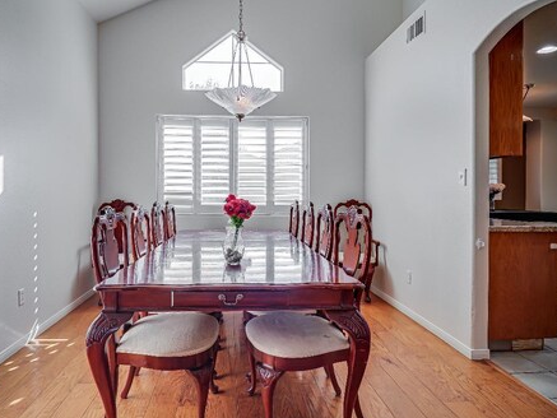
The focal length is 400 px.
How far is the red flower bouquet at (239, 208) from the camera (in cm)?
223.6
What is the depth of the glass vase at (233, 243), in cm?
227.0
